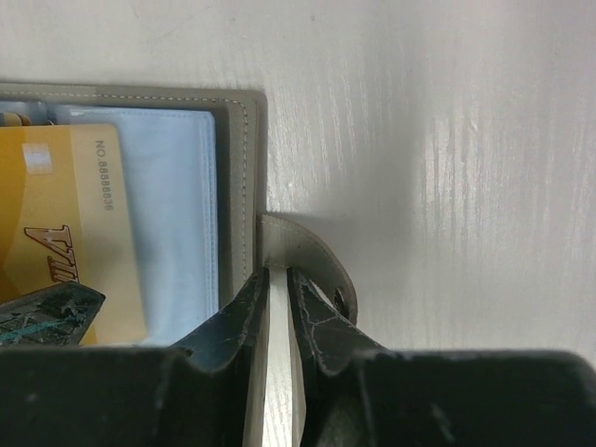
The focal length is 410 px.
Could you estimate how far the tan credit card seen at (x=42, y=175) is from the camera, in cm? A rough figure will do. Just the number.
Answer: 14
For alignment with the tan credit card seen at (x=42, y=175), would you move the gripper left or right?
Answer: left
